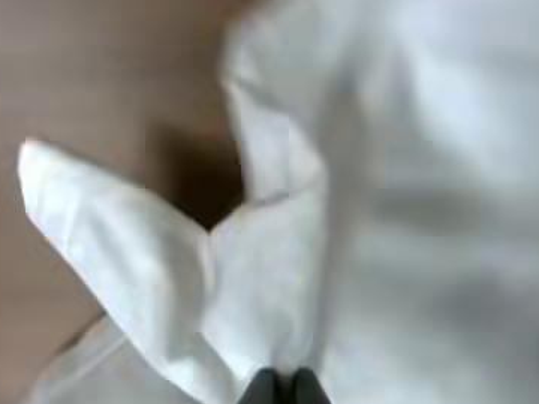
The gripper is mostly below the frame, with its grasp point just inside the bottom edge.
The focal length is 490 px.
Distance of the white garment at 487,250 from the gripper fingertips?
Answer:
Roughly 143 millimetres.
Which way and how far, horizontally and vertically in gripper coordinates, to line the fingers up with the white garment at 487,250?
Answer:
85 millimetres to the right, then 31 millimetres down.
